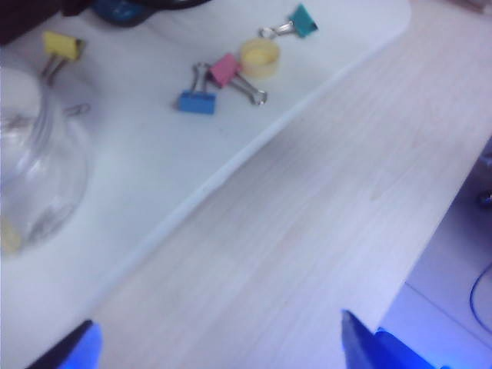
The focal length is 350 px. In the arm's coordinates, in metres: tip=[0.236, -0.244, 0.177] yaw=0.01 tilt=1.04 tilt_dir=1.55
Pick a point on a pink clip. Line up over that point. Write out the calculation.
Pink clip: pixel (226, 69)
Going straight down, the gripper lands at: (222, 367)
Gap right in the image ≈ -0.009 m
Gap up in the image ≈ 0.201 m
Image right, in the arm's axes = (cos(yaw), sin(yaw)) = (cos(0.01), sin(0.01)) = (1.000, 0.010)
Image up, in the arm's axes = (-sin(yaw), cos(yaw)) = (-0.010, 1.000)
Move = gap right · image right + gap up · image up = -0.009 · (1.000, 0.010) + 0.201 · (-0.010, 1.000) = (-0.011, 0.201) m
Target = tip + move = (0.236, -0.244) + (-0.011, 0.201) = (0.225, -0.043) m
Length of the move = √((-0.011)² + 0.201²) = 0.201 m
Lined up already (within 0.02 m)? 0.201 ≥ 0.02, so no
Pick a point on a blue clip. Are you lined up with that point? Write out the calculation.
Blue clip: pixel (197, 102)
Going straight down, the gripper lands at: (222, 367)
Gap right in the image ≈ -0.028 m
Gap up in the image ≈ 0.167 m
Image right, in the arm's axes = (cos(yaw), sin(yaw)) = (cos(0.01), sin(0.01)) = (1.000, 0.010)
Image up, in the arm's axes = (-sin(yaw), cos(yaw)) = (-0.010, 1.000)
Move = gap right · image right + gap up · image up = -0.028 · (1.000, 0.010) + 0.167 · (-0.010, 1.000) = (-0.030, 0.167) m
Target = tip + move = (0.236, -0.244) + (-0.030, 0.167) = (0.206, -0.077) m
Length of the move = √((-0.030)² + 0.167²) = 0.170 m
Lined up (within 0.02 m)? 0.170 ≥ 0.02, so no
